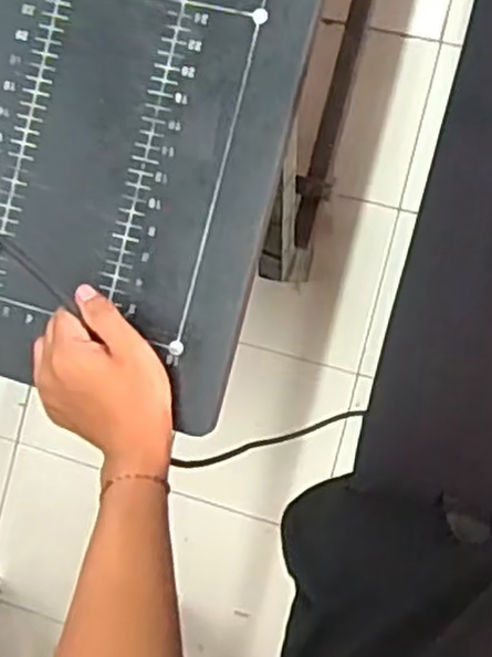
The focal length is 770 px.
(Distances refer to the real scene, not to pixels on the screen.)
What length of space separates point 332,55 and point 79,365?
97.8cm

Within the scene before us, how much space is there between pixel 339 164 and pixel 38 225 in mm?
879

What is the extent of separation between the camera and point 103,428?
54.6cm

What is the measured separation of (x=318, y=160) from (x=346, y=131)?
0.269 ft

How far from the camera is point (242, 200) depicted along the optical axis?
1.835ft

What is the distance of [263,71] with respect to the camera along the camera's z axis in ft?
1.814

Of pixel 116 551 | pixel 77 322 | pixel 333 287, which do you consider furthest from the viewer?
pixel 333 287

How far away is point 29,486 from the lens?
5.734 ft

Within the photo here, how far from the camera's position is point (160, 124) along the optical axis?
0.580 meters

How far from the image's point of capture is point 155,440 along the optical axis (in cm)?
54.1

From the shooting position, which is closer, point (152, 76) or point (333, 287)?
point (152, 76)

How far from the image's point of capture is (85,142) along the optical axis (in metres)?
0.591

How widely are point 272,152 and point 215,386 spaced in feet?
0.582

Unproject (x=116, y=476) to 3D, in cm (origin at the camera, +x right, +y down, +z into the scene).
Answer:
(-8.4, 9.6, 52.9)

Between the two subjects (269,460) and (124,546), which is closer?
(124,546)

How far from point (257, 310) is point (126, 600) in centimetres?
98.0

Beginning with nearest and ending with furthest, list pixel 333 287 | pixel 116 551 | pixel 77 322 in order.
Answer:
pixel 116 551
pixel 77 322
pixel 333 287

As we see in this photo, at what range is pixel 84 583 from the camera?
1.608 feet

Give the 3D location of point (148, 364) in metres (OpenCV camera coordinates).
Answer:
(-0.066, 0.024, 0.549)

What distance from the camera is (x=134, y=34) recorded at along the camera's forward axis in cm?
57.9

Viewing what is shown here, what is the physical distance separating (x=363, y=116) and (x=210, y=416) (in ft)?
3.151

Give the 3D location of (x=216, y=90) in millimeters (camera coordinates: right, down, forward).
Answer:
(-21, -176, 562)
